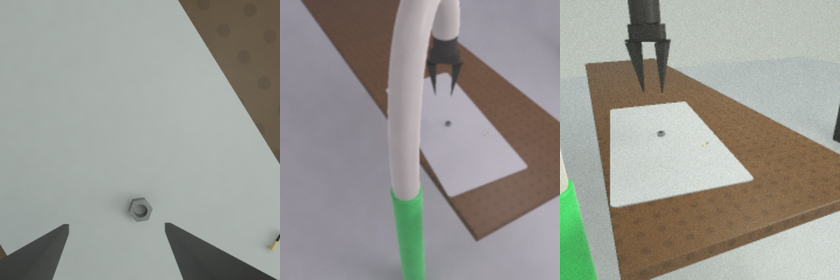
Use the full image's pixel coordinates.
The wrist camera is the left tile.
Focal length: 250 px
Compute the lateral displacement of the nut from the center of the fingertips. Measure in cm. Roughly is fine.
right: 2 centimeters
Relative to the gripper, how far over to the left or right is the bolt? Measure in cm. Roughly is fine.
right: 15 centimeters
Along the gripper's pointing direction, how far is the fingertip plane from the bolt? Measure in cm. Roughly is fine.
about 11 centimeters
